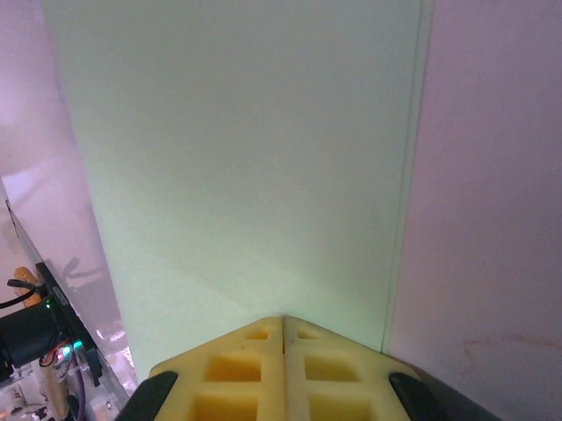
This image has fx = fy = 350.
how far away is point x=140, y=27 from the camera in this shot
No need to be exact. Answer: around 4 inches
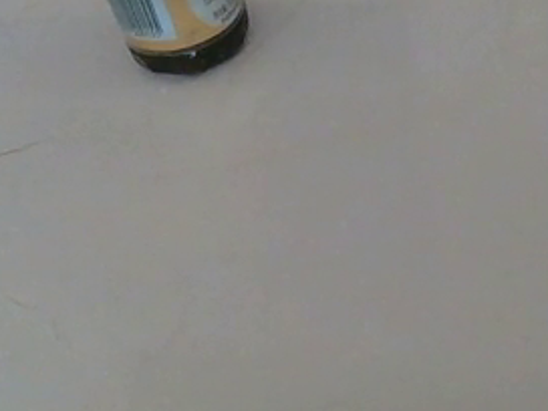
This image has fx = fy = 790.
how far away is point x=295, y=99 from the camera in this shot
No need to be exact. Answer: around 10 inches
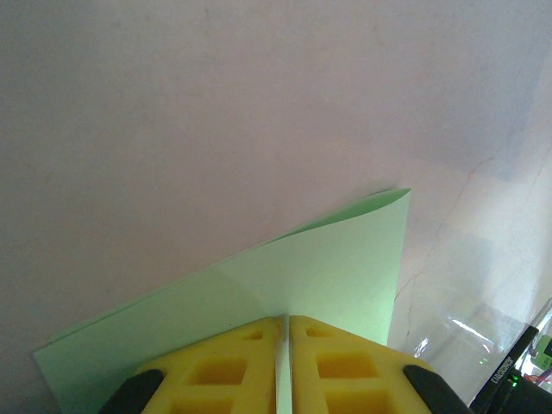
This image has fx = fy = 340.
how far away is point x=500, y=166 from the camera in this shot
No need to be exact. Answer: around 6 inches
